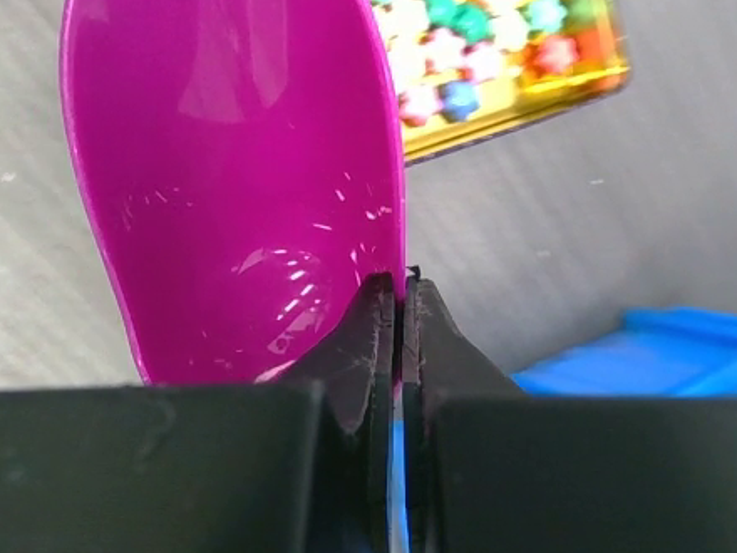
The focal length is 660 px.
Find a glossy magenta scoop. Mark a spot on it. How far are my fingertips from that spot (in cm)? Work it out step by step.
Where the fingertips would meet: pixel (402, 291), depth ~ 14.9 cm
Glossy magenta scoop: pixel (235, 136), depth ~ 13.6 cm
Forward = object depth - fingertip depth = 13.6 - 14.9 = -1.3 cm
Right of the fingertips ~ -3.4 cm
Down from the fingertips ~ -3.4 cm
Distance = sqrt(forward**2 + right**2 + down**2) = sqrt((-1.3)**2 + (-3.4)**2 + (-3.4)**2) = 5.0 cm
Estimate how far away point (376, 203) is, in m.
0.139
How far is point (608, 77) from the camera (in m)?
0.367
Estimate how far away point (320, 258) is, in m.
0.155
